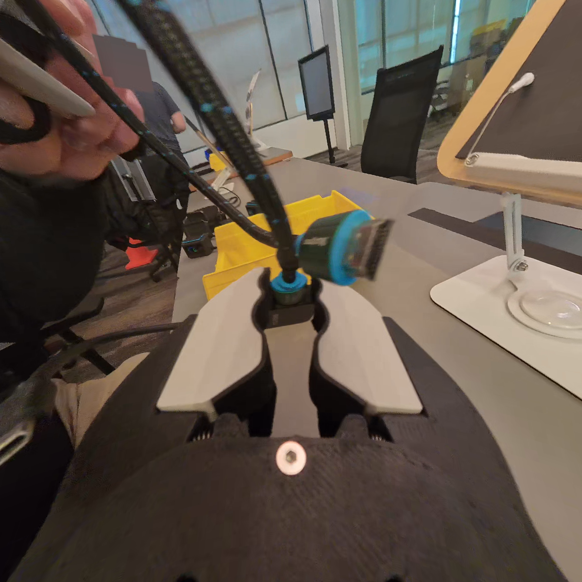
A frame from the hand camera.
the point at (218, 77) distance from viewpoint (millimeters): 3924
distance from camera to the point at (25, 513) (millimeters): 227
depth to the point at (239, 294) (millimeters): 103
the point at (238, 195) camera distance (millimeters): 1205
